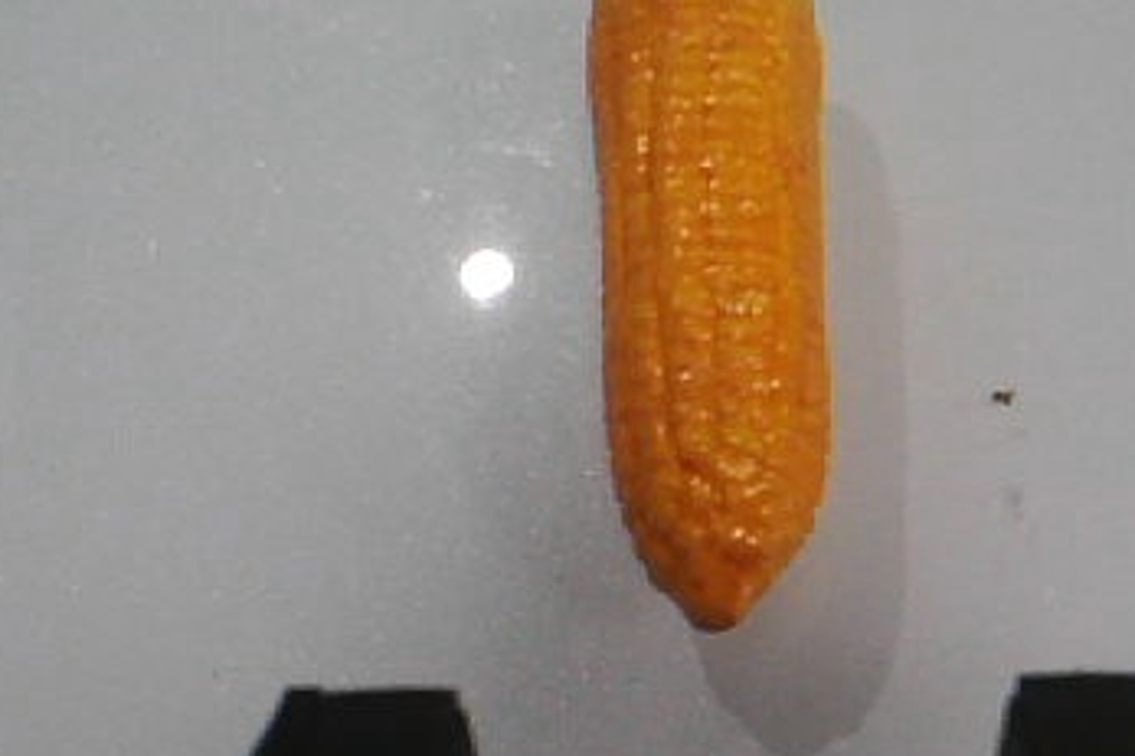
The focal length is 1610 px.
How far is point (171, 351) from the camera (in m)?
0.328
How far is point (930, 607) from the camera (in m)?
0.286
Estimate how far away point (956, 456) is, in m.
0.297
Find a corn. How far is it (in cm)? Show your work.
Location: (704, 67)
Edges: (607, 277), (822, 272)
Span in the image = √((822 − 607)² + (277 − 272)²) = 215 px
Actual span ≈ 3.8 cm
Depth = focal length × actual span ÷ span in the image = 1610 × 3.8 ÷ 215 = 28.5 cm
